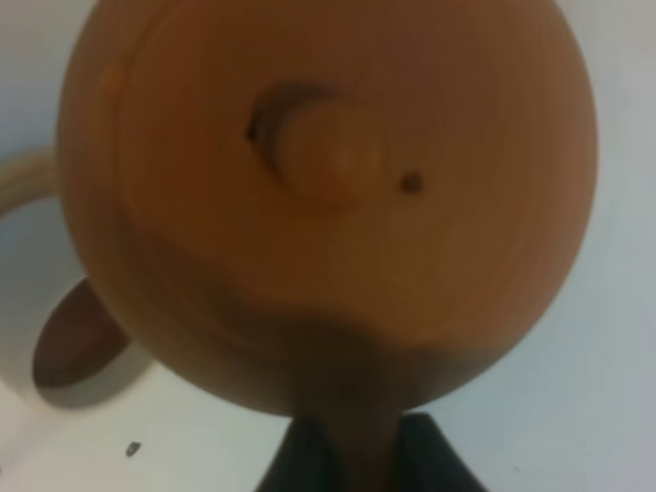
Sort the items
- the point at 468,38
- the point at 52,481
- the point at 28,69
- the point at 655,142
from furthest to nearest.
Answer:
the point at 655,142
the point at 52,481
the point at 28,69
the point at 468,38

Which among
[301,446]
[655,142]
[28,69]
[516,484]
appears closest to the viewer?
[301,446]

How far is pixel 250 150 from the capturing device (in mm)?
120

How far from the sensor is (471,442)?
0.476 metres

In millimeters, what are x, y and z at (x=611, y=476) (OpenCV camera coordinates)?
(173, 141, 452)

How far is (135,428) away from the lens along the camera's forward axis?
0.999 feet

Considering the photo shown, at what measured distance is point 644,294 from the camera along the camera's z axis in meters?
0.424

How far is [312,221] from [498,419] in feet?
1.248

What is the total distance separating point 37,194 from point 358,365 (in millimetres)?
120

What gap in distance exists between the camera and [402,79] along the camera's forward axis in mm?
121

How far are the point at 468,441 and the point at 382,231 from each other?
38.7 cm

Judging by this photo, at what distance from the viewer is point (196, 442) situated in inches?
13.82

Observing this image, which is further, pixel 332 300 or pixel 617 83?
pixel 617 83

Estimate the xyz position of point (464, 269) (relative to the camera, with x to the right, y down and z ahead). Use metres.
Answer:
(0.023, 0.004, 0.123)

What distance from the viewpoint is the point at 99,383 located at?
0.215 meters

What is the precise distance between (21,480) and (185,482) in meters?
0.109

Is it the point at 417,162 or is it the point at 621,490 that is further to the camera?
the point at 621,490

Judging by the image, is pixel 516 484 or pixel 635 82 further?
pixel 516 484

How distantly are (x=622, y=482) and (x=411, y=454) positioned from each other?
1.339ft

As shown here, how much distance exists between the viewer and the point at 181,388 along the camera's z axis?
319 millimetres

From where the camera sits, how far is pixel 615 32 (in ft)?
1.330

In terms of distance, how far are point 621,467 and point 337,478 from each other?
402mm

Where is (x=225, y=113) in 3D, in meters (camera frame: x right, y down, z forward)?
(-0.016, -0.021, 0.119)
